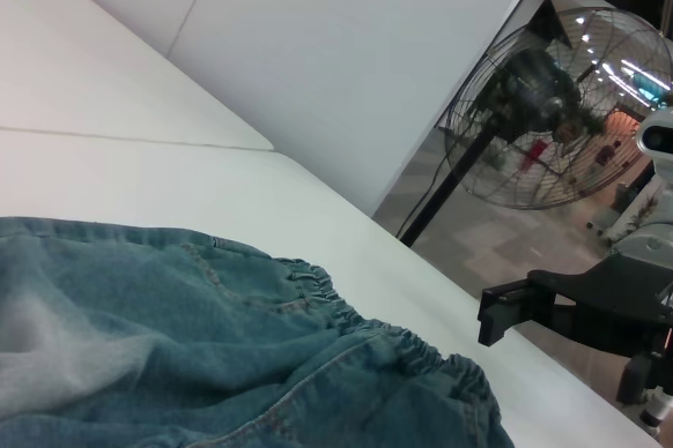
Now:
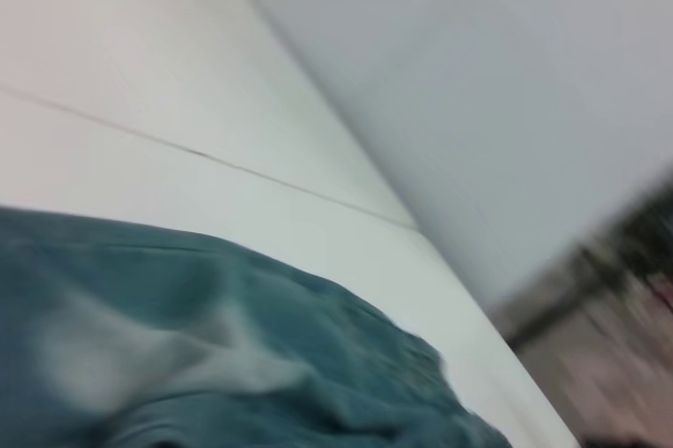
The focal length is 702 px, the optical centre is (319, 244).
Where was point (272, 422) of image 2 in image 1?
[123, 418]
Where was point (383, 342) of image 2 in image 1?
[255, 277]
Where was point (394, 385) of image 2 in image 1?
[279, 319]
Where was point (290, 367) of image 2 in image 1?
[133, 344]
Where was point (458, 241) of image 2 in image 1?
[317, 148]
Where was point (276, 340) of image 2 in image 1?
[113, 316]
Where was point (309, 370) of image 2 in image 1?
[160, 339]
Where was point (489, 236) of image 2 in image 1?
[346, 133]
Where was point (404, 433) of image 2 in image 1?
[298, 369]
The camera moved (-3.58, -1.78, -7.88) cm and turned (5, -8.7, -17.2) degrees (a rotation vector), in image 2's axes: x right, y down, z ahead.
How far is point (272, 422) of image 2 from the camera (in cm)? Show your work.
In image 1: (123, 418)
Lens distortion: small
Corrected for the turn = (123, 418) rotated by (-5, 8.7, 17.2) degrees = (179, 426)
Parallax in x = 179 - 272 = -93 px
Pixels from centre = 179 - 319 = -140 px
Depth = (focal length * move right - pixels from centre * move ahead) / parallax = (702 * (-3.58) - (-140) * (-7.88)) / (-93) = (-2513.16 - 1103.2) / (-93) = -3616.36 / (-93) = 38.9 cm
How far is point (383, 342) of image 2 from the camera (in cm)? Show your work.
In image 1: (255, 277)
Lens distortion: small
Corrected for the turn = (255, 277) rotated by (-5, 8.7, 17.2) degrees = (344, 333)
Parallax in x = 344 - 383 = -39 px
Pixels from centre = 344 - 319 = 25 px
Depth = (focal length * move right - pixels from centre * move ahead) / parallax = (702 * (-3.58) - 25 * (-7.88)) / (-39) = (-2513.16 - (-197)) / (-39) = -2316.16 / (-39) = 59.4 cm
